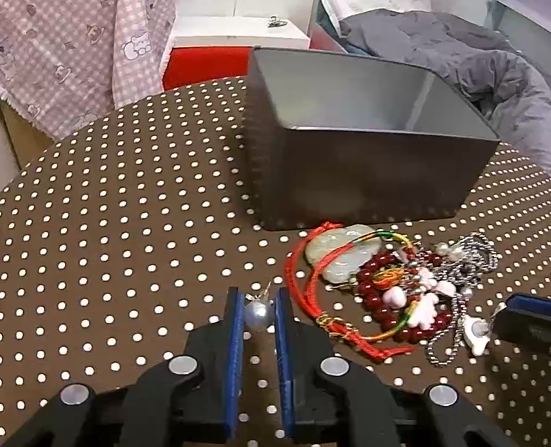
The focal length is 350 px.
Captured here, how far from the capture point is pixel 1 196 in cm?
17.5

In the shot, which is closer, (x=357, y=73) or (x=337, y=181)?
(x=337, y=181)

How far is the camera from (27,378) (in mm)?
114

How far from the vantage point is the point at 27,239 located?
0.524 feet

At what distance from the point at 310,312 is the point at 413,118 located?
18.9 centimetres

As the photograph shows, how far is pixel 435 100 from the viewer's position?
0.768 feet

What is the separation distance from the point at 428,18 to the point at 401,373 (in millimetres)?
1596

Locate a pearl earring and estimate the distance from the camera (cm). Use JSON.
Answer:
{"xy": [258, 313], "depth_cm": 12.7}

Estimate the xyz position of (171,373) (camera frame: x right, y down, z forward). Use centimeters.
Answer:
(-2.3, 3.3, 7.0)

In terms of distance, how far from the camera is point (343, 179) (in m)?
0.17

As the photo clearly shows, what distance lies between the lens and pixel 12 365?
115mm

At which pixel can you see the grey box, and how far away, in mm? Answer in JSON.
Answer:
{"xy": [371, 145], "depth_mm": 160}

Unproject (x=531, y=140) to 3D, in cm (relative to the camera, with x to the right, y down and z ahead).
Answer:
(63.2, -19.6, 68.0)

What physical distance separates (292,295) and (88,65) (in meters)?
0.86

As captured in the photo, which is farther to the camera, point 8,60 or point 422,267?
point 8,60

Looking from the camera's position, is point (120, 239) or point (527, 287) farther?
point (527, 287)

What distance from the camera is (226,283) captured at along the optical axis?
6.58 inches

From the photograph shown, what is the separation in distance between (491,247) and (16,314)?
0.936 feet

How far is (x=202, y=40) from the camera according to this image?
1.21m
